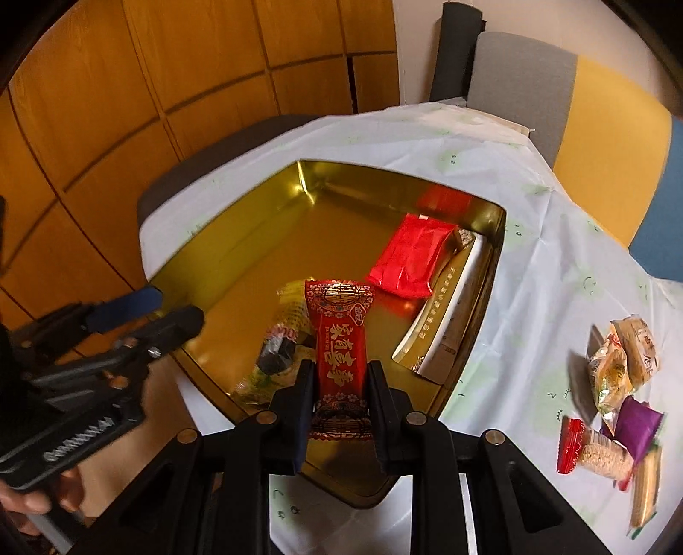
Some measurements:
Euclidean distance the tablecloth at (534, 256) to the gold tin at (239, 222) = 346 mm
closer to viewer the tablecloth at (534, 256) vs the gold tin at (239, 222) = The tablecloth
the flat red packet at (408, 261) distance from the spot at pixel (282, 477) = 203 mm
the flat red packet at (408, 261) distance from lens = 223 mm
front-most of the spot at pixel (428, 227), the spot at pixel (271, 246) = The spot at pixel (428, 227)
